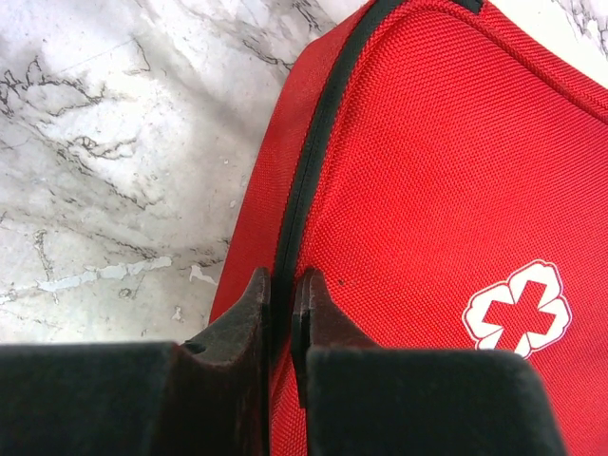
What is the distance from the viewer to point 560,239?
180mm

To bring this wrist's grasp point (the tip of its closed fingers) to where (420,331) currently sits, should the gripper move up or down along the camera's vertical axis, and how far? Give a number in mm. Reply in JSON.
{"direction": "down", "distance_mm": 27}

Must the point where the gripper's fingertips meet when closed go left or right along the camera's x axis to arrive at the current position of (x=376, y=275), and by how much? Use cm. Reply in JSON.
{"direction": "right", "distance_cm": 3.6}

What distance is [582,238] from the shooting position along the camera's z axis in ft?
0.606

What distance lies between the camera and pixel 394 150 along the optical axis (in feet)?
0.472

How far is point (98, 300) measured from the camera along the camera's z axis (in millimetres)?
196

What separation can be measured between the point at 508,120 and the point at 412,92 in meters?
0.051

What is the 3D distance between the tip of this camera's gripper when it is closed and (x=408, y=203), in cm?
5.6

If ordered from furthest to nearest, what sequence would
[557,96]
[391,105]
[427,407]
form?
[557,96], [391,105], [427,407]

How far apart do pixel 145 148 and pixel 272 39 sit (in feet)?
0.294

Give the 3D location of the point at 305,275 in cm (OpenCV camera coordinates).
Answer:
(0.0, 1.6, 13.2)

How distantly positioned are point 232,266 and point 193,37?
0.118 metres

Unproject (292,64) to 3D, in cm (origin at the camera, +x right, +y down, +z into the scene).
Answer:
(-0.8, -9.3, 20.9)

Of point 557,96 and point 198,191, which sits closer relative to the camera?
point 557,96

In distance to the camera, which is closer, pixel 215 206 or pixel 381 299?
pixel 381 299

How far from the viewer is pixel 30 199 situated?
0.176 m

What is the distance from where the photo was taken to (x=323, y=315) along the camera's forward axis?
0.310 feet

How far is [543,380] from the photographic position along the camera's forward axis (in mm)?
196

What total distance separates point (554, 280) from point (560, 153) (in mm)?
62

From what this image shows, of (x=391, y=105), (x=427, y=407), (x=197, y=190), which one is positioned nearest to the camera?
(x=427, y=407)

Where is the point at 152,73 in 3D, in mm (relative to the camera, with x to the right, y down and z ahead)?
(-76, -78, 185)

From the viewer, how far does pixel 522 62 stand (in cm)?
15.4

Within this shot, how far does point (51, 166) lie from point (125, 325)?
0.294 feet

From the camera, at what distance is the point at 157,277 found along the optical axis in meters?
0.205

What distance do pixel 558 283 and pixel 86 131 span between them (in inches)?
9.60

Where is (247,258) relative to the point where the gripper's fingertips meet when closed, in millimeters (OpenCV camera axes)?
(-20, -5, 21)
